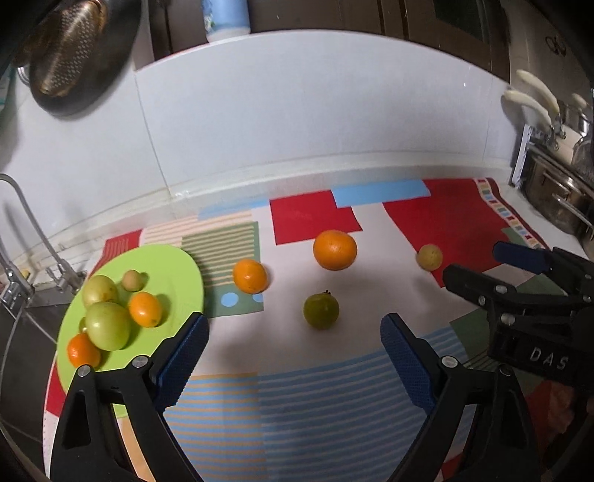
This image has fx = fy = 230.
Question: will need to grip the green fruit at column 320, row 309, how wide is it
Answer: 28 millimetres.

Question: Ranking the green fruit at column 320, row 309 and the lime green plate by distance from the camera, which comes out farther?
Answer: The lime green plate.

Question: How far is the yellowish fruit at column 429, row 256 from me, looking through this camera?
Answer: 196 millimetres.

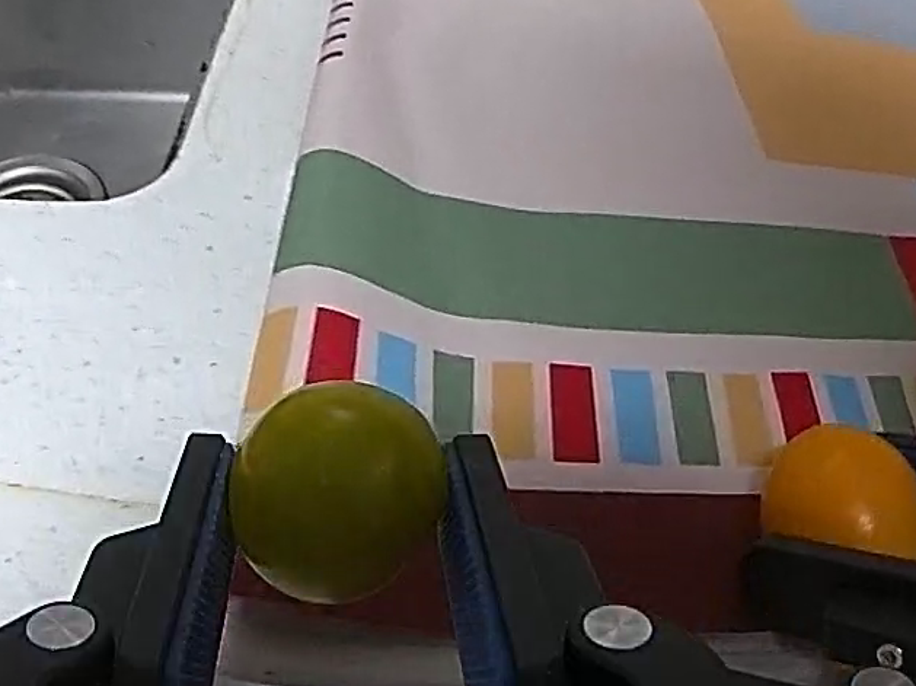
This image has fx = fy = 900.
Question: Ranking the green fruit and the patchwork cloth by distance from the camera, which comes out farther?
Answer: The patchwork cloth.

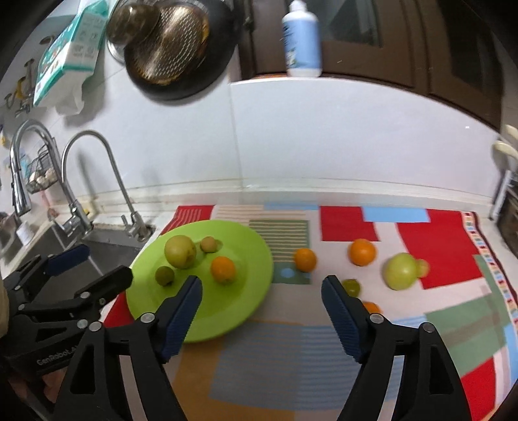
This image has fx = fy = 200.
Question: Ranking the small green fruit at column 351, row 287 and the large yellow-green fruit at column 180, row 252 by distance from the camera, which comes out farther?
Answer: The large yellow-green fruit.

